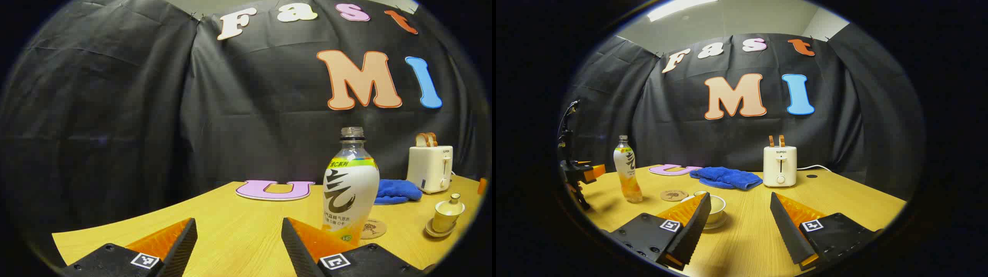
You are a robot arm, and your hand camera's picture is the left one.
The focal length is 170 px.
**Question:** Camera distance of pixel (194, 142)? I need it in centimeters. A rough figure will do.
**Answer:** Looks like 80 cm.

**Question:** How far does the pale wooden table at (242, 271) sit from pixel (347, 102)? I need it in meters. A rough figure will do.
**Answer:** I get 0.72 m.

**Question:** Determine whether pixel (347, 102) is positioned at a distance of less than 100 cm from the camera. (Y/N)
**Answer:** Y

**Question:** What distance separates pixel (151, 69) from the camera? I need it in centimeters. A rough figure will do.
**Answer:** 67 cm.

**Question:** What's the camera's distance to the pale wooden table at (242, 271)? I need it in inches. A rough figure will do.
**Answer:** Somewhere near 7 in.

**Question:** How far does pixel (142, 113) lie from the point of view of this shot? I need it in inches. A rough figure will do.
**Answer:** Maybe 26 in.

